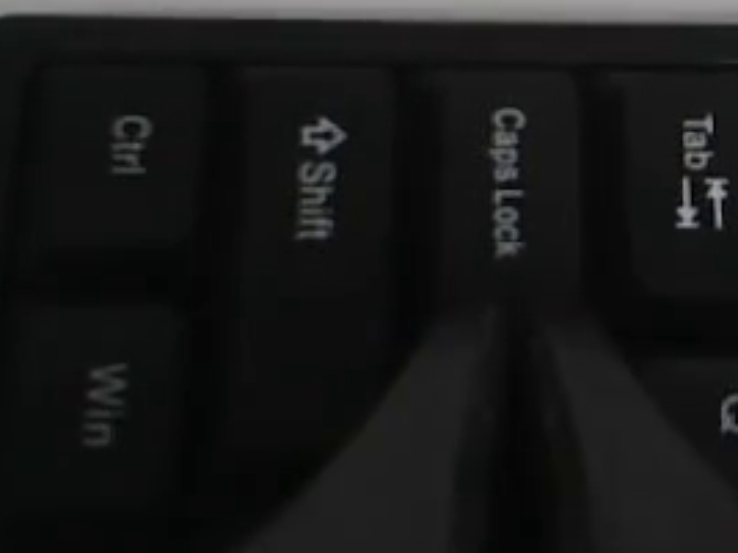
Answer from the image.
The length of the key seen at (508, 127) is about 2 centimetres.
